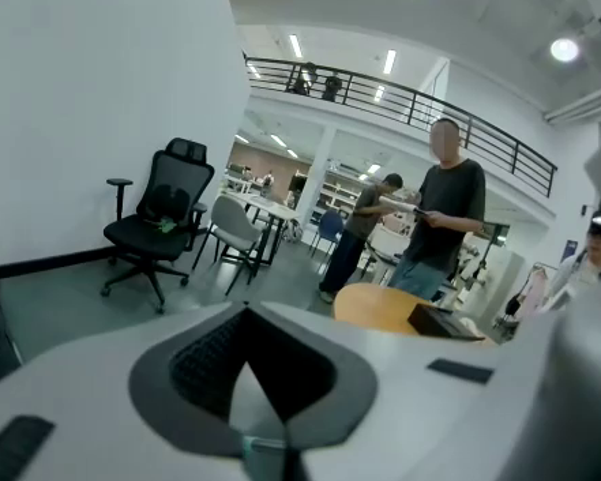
| point column 115, row 319 distance from viewpoint | 0.86 meters |
| point column 102, row 254 depth from viewpoint | 1.13 meters |
| measured depth of point column 359, row 55 | 3.38 meters |
| estimated 3D distance, point column 102, row 254 to point column 100, row 130 | 0.95 meters |
